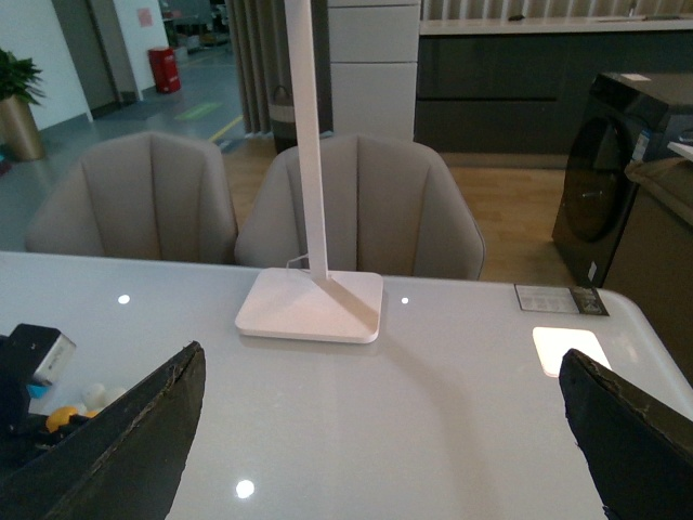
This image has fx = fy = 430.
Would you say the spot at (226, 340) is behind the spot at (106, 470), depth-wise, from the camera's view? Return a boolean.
true
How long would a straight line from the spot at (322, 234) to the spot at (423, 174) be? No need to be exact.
Best guess: 30 centimeters.
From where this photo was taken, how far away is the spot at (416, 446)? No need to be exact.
I'd say 51 centimeters.
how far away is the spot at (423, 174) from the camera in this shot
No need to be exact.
About 88 centimeters.
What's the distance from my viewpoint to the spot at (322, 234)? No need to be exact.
About 69 centimeters.
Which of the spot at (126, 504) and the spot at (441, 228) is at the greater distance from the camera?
I'd go with the spot at (441, 228).
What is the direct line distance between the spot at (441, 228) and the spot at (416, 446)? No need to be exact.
Around 48 centimeters.
